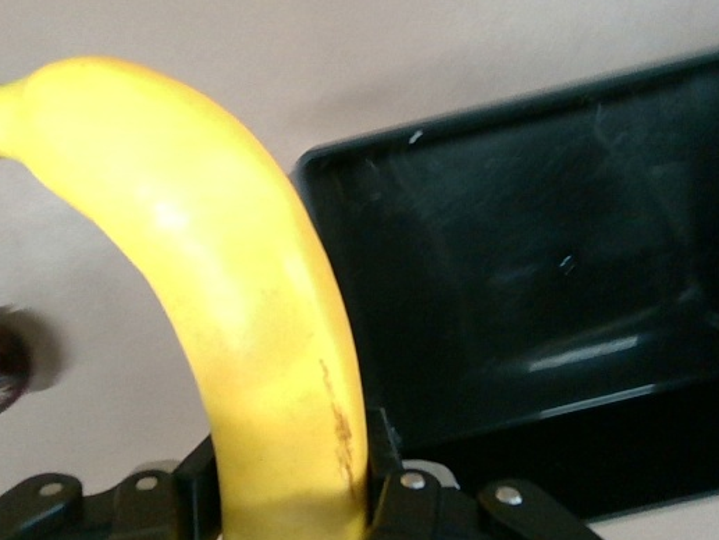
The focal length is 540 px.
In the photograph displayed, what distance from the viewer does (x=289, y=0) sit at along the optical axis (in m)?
0.33

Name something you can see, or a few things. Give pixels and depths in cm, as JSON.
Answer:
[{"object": "banana", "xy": [237, 301], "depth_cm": 11.1}]

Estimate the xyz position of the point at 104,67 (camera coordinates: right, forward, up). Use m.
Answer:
(-0.057, 0.116, 0.045)

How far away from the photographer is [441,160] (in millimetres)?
356

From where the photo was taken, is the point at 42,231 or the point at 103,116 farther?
the point at 42,231

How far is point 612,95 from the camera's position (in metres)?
0.35

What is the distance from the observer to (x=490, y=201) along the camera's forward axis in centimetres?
36.4

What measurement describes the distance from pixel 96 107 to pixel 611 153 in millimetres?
336

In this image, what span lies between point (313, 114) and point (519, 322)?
0.664 feet

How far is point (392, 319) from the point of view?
1.254 ft

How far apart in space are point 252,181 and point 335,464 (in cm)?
6.3

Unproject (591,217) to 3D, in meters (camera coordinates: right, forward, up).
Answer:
(0.157, 0.370, 0.036)

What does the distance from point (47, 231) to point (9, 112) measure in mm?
270

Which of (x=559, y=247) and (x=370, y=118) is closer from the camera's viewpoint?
(x=370, y=118)

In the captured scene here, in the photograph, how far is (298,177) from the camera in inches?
10.21

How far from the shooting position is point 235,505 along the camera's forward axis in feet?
0.40

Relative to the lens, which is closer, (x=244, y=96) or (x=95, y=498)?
(x=95, y=498)

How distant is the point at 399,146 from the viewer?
349mm
